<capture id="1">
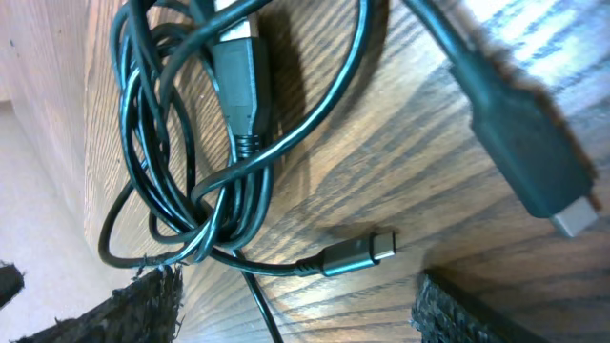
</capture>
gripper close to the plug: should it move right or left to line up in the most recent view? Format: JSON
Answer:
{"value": "right"}
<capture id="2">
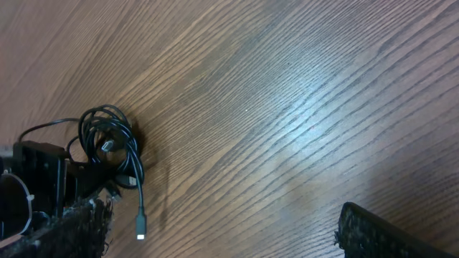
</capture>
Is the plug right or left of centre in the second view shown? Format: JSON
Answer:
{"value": "left"}
